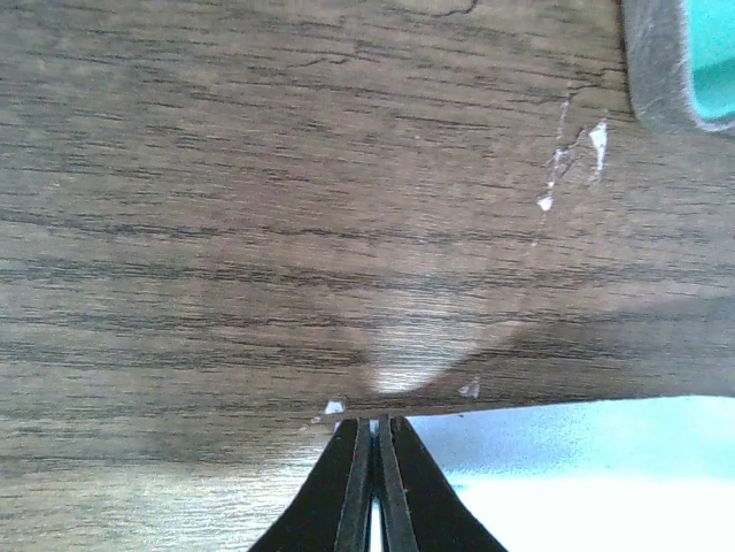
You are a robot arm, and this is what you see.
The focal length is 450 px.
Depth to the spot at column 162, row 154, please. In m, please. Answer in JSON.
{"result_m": 0.085}

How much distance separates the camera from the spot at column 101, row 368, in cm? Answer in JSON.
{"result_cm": 9.2}

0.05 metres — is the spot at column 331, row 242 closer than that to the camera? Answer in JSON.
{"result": false}

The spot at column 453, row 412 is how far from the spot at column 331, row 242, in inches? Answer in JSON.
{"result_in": 2.0}

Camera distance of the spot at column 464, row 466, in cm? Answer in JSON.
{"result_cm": 11.1}

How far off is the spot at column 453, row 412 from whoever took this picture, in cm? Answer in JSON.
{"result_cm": 11.0}

